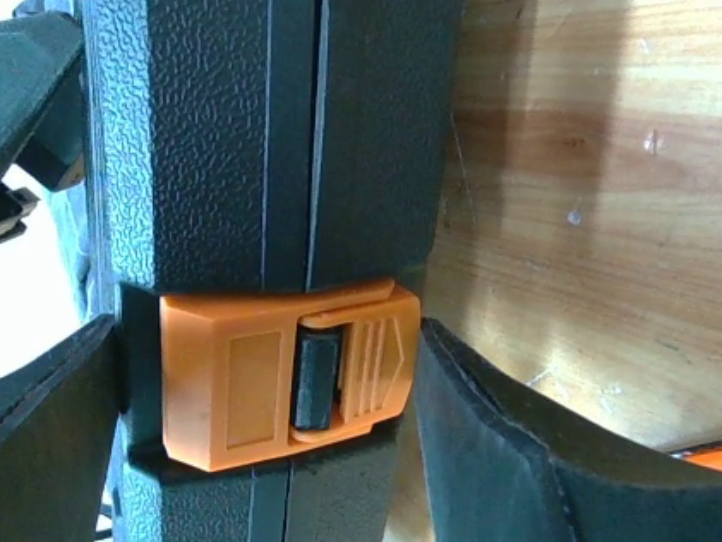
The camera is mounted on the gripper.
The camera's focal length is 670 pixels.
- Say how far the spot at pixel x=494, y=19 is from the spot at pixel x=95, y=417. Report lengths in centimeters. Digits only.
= 12.0
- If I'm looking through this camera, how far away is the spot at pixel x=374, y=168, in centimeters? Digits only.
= 13.4
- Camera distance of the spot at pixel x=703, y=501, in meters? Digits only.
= 0.046
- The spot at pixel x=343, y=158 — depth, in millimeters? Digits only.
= 128
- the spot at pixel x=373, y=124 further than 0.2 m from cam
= No.
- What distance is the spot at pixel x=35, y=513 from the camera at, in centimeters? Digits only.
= 9.2
